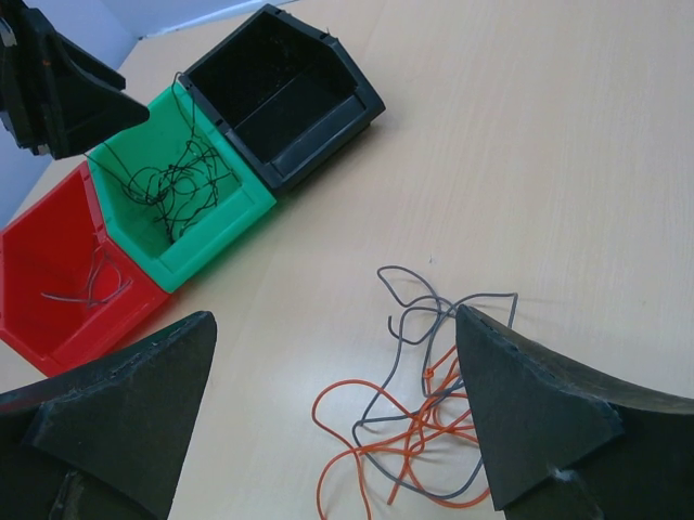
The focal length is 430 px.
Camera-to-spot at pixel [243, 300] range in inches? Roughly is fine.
Approximately 14 inches
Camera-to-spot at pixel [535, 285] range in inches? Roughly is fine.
Approximately 10 inches
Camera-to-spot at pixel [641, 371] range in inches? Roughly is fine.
Approximately 8 inches
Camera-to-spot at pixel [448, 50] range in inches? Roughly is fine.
Approximately 16 inches
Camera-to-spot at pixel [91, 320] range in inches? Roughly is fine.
Approximately 14 inches
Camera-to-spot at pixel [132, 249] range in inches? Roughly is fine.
Approximately 14 inches
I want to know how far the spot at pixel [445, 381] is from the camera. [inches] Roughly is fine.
Approximately 10 inches
